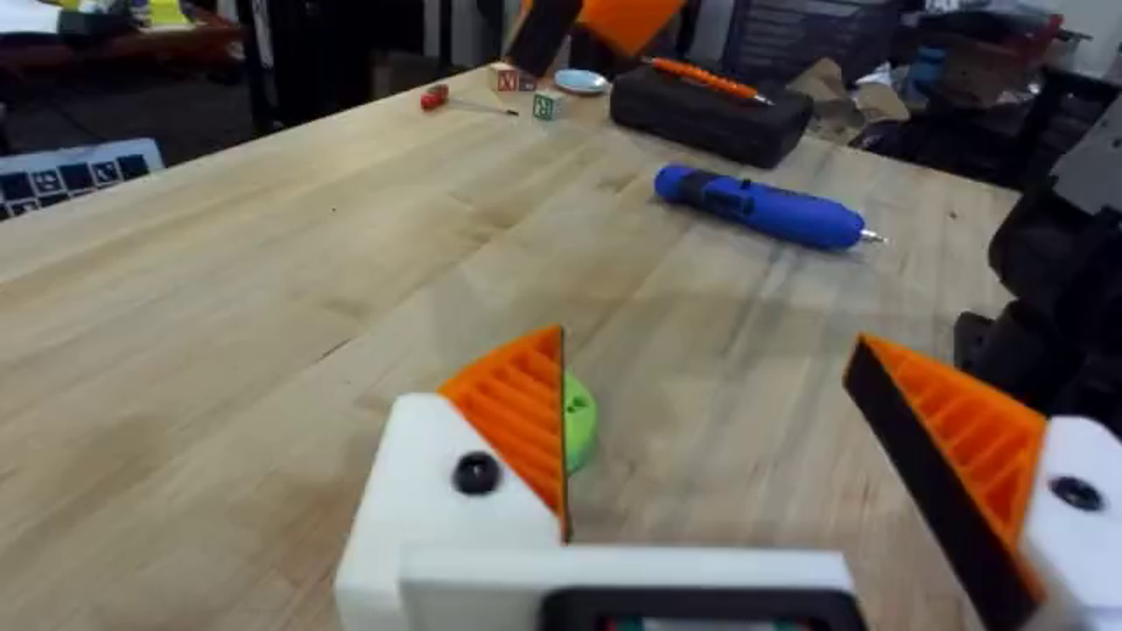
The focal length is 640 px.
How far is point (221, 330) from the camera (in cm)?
42.9
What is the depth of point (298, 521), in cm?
32.0
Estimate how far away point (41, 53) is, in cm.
114.9
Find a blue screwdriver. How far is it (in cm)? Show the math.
Pixel: (809, 219)
Endpoints: (654, 183), (884, 239)
Size in pixels = sqrt((884 - 654)^2 + (239 - 183)^2) = 237 px
True size: about 23.6 cm
Distance = focal length * true size / size in pixels = 640 * 23.6 / 237 = 63.7 cm
